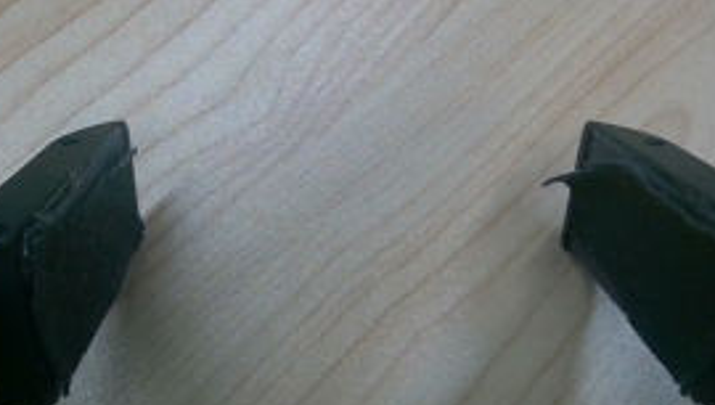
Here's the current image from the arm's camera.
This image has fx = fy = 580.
Does the surface at 647,289 lie beyond 10 cm of the camera? Answer: no
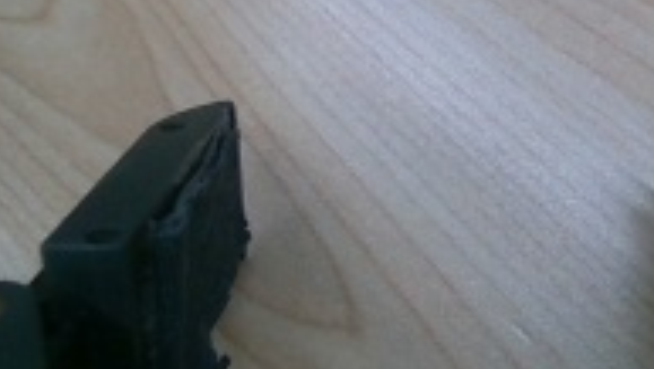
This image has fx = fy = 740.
Does the surface at 25,79 lie beyond 20 cm of the camera? Answer: no
